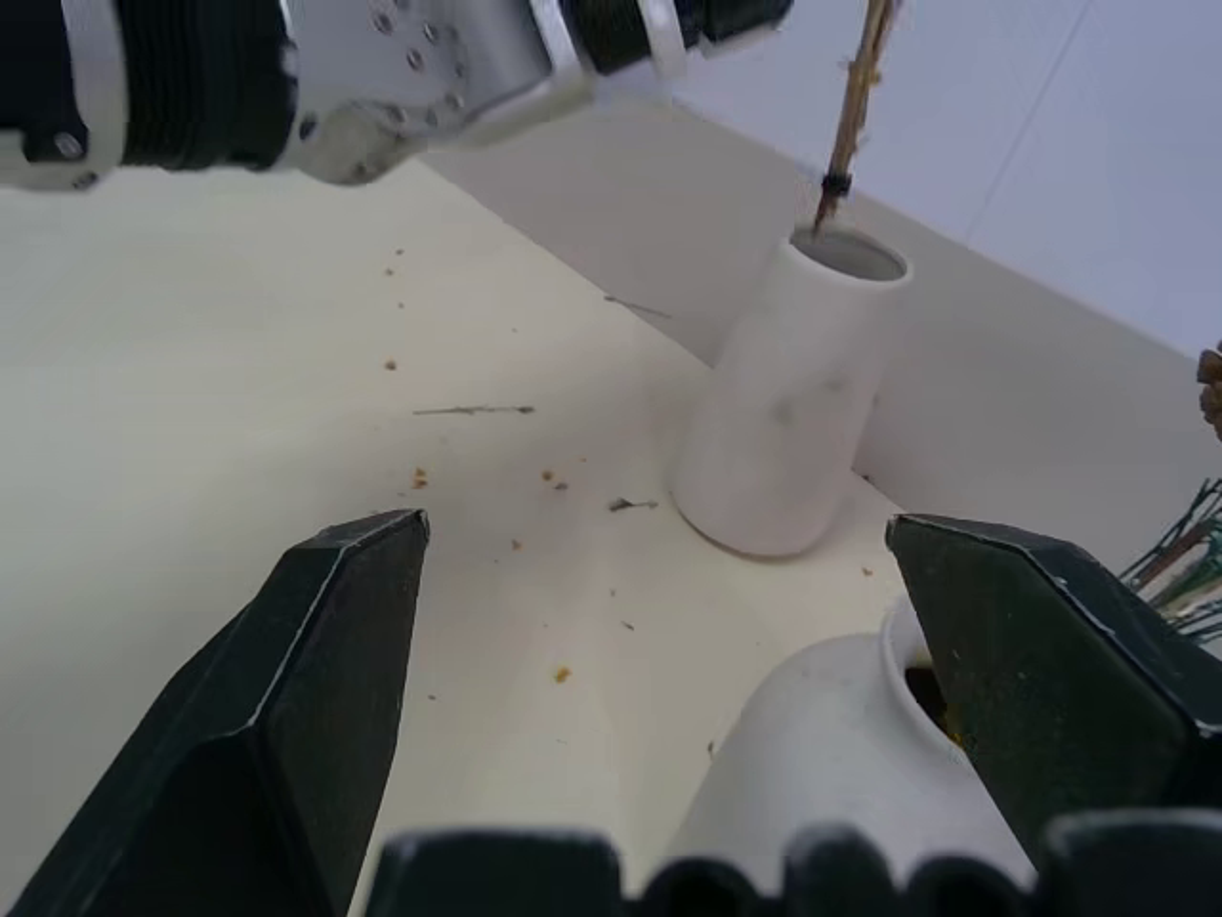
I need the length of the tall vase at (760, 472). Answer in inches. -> 5.7 inches
